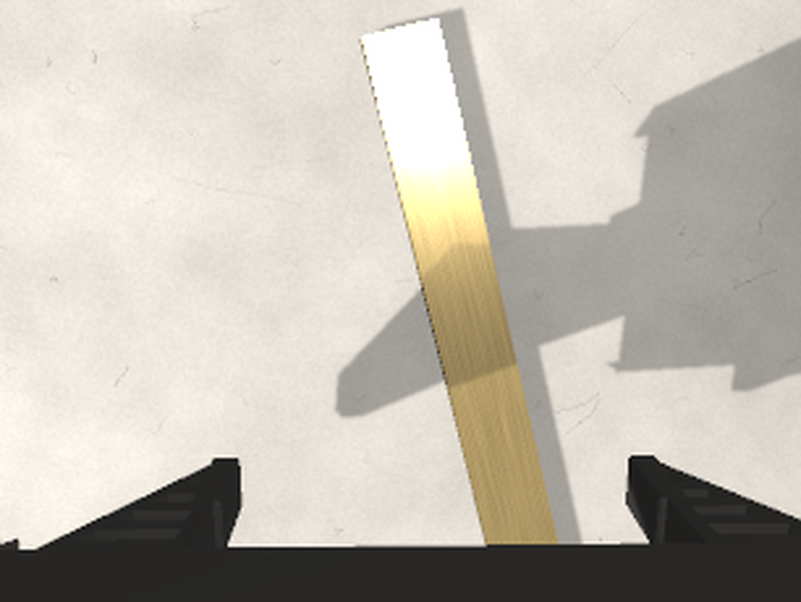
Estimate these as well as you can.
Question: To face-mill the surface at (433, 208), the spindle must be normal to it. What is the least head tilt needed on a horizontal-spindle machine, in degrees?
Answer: 90°

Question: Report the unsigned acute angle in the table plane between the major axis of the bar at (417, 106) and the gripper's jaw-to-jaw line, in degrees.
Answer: 76°

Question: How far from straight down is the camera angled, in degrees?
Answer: 11°

